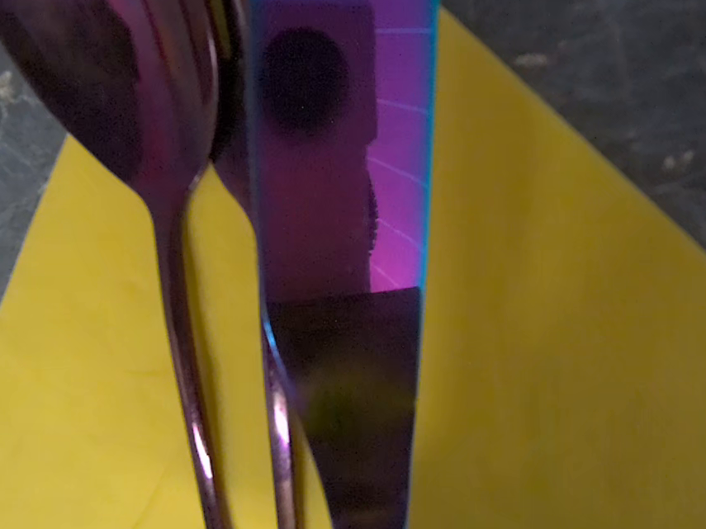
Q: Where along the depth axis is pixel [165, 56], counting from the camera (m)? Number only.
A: 0.084
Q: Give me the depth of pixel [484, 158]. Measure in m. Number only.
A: 0.085
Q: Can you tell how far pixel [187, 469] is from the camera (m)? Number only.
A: 0.116
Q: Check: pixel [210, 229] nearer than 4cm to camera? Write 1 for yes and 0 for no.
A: 0
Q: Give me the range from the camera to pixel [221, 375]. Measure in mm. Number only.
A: 107
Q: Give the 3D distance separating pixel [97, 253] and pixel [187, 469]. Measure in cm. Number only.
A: 4.5
